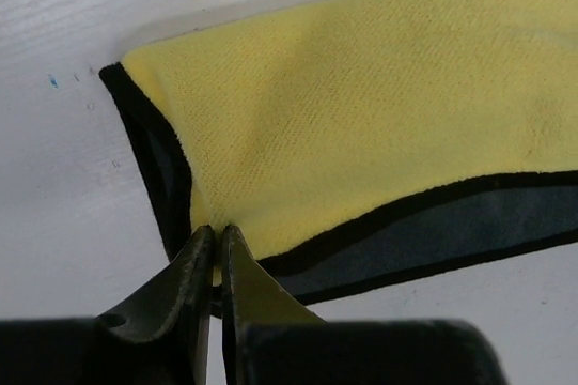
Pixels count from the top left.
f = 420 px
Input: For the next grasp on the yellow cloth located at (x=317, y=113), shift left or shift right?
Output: right
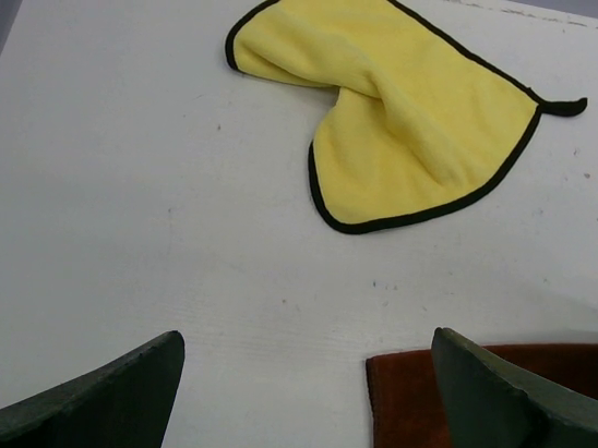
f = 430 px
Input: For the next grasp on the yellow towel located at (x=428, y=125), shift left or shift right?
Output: right
